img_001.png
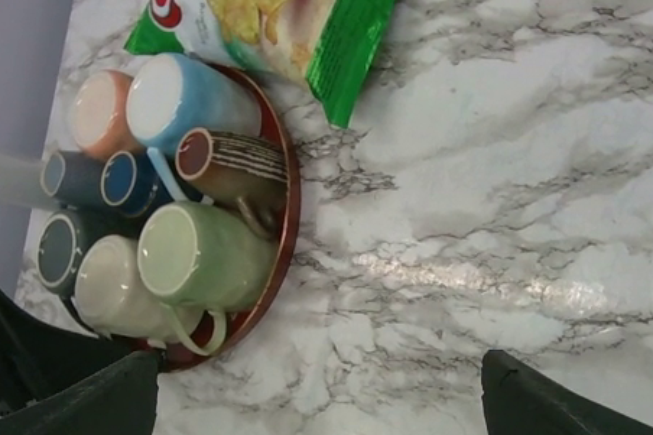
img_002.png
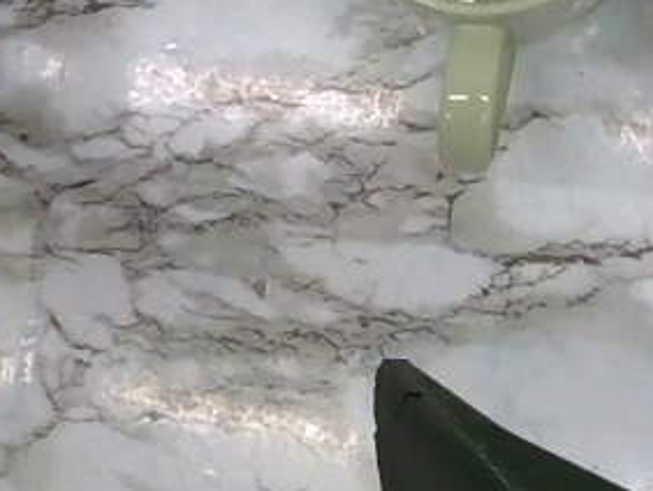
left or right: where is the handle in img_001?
Left.
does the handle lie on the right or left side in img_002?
Right.
